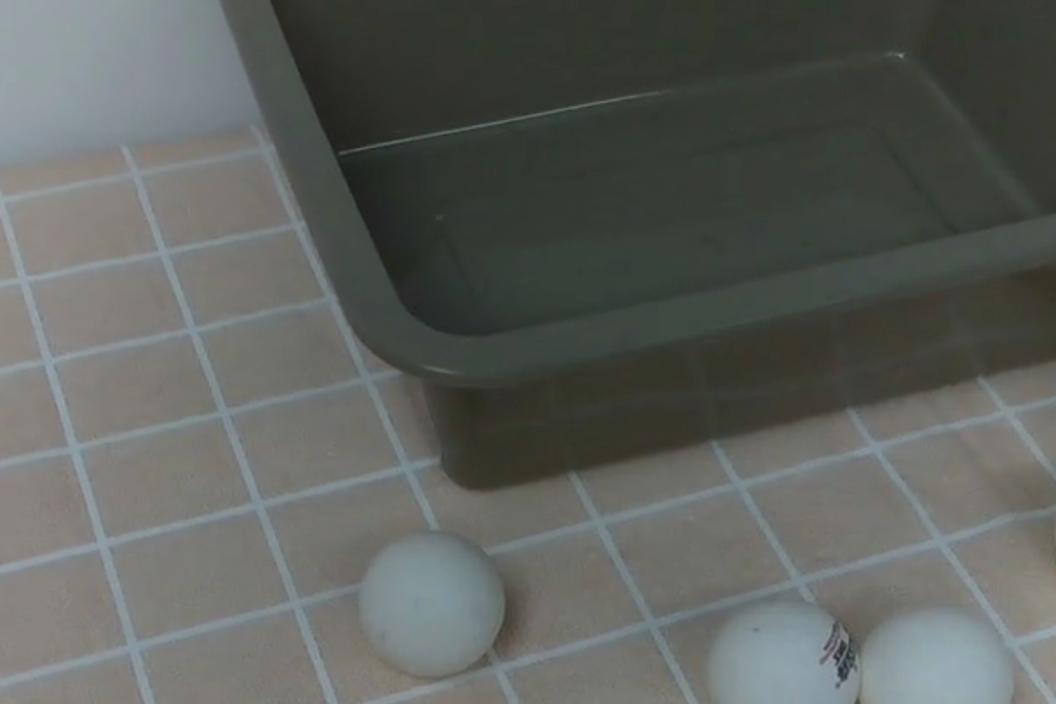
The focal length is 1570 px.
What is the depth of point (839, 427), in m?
0.504
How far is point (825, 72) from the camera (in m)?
0.614
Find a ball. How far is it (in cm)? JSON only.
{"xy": [779, 657], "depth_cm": 40.7}
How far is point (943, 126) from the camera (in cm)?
59.6
